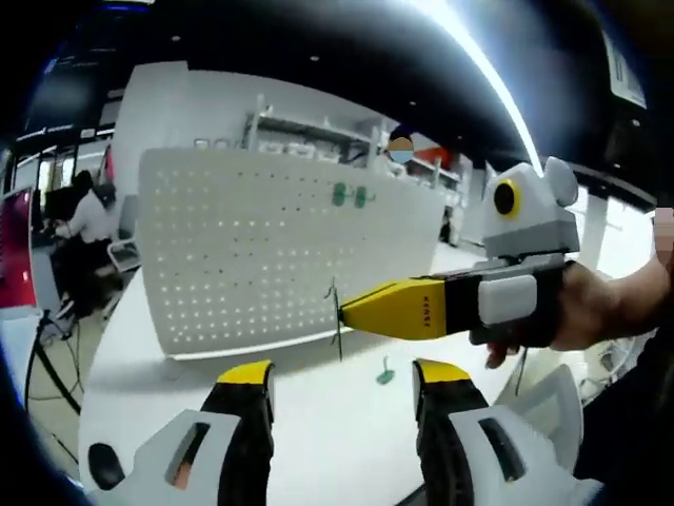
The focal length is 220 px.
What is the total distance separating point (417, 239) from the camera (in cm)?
57.6

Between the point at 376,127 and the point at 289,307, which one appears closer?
the point at 289,307

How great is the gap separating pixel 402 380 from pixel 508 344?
0.34 m

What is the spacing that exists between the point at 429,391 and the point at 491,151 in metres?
5.54

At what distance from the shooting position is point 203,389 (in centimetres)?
27.7

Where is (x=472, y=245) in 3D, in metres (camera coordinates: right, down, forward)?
(1.383, -0.134, 2.060)

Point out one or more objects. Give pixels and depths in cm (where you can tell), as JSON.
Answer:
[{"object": "thin dark wire hook assembly", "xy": [336, 316]}, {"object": "white perforated pegboard mounting plate", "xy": [253, 253], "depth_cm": 35.0}, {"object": "desk", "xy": [129, 364]}, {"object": "white table", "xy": [316, 443], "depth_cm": 23.6}]

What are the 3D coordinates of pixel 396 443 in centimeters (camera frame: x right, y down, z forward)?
(8.4, 27.7, 24.2)

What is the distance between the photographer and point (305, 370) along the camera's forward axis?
1.259ft

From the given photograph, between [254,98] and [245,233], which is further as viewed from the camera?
[254,98]

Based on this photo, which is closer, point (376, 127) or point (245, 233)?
point (245, 233)

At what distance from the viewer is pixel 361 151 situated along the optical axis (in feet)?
10.39

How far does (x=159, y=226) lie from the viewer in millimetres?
249

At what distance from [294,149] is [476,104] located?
2.83m

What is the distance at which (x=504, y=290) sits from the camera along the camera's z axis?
0.260ft

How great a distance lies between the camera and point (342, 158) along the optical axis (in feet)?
10.23

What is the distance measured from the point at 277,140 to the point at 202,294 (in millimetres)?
2619

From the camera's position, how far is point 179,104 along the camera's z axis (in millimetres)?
1628
